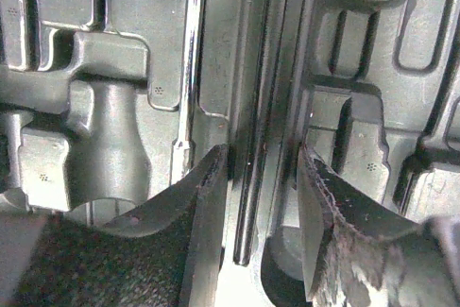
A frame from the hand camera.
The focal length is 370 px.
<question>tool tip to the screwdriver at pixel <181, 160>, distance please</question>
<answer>1.3 inches.</answer>
